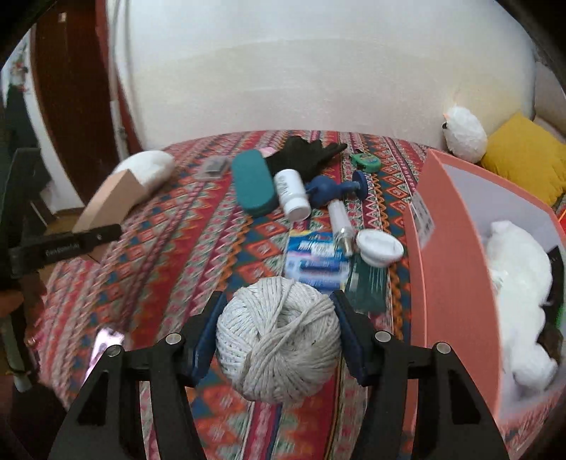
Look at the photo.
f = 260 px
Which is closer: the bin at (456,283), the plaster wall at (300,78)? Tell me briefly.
Looks like the bin.

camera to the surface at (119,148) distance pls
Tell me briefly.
The camera is 695 millimetres from the surface at (119,148).

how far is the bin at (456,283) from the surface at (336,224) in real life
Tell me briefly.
180 millimetres or so.

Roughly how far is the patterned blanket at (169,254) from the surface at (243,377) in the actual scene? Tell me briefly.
Somewhere around 287 millimetres.

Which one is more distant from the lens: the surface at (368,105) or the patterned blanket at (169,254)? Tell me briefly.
Farther: the surface at (368,105)

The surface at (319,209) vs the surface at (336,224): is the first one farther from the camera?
Yes.

